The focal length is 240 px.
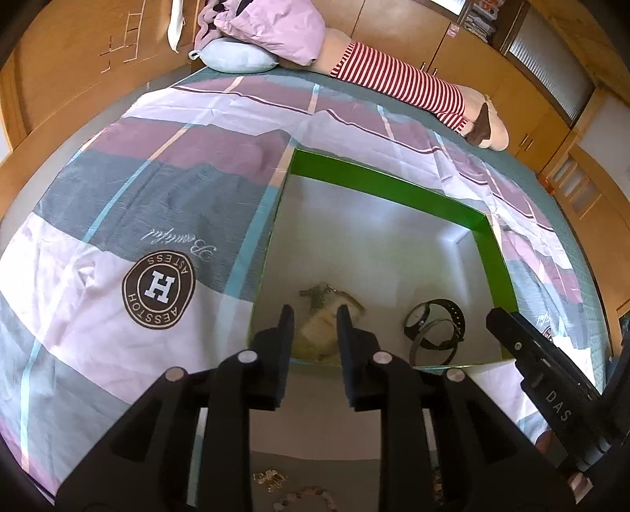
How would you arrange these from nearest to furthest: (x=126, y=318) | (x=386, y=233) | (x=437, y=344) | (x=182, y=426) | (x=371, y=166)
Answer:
(x=182, y=426), (x=126, y=318), (x=437, y=344), (x=386, y=233), (x=371, y=166)

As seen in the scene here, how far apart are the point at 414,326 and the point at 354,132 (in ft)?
1.307

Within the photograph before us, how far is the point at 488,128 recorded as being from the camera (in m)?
0.668

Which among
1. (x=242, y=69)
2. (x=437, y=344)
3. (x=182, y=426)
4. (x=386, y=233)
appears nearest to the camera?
(x=182, y=426)

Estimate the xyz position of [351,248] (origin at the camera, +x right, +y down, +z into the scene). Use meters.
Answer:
(0.042, -0.003, 0.274)

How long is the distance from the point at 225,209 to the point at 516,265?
1.601ft

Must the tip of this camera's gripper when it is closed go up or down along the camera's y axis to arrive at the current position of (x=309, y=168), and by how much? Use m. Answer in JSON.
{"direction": "up", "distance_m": 0.125}

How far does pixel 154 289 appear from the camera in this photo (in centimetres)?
18.9

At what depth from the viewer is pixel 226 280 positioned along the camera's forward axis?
215mm

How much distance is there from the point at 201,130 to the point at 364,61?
667 millimetres

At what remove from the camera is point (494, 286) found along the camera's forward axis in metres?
0.240

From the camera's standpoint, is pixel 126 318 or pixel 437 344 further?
pixel 437 344

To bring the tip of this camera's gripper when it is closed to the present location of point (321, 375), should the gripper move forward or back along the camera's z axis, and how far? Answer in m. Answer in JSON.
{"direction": "forward", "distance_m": 0.045}

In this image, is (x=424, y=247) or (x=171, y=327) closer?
(x=171, y=327)

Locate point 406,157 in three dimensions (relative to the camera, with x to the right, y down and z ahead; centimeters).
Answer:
(19.0, -19.4, 45.2)

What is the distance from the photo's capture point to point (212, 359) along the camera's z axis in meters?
0.172

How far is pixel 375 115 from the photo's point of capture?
0.546m

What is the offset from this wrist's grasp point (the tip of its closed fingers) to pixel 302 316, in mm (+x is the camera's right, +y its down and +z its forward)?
(-11, 24, 85)

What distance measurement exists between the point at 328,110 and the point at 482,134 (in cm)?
67.0

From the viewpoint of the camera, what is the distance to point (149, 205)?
0.769 ft

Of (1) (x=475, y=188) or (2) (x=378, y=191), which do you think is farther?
(1) (x=475, y=188)

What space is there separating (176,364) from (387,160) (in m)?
0.446

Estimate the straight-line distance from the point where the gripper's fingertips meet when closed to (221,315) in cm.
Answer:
10.7

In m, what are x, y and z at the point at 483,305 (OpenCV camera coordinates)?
(0.217, 0.070, 0.251)

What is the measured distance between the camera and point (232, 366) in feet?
0.227

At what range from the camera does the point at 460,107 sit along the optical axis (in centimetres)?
69.0

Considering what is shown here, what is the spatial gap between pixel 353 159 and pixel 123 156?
1.255 ft
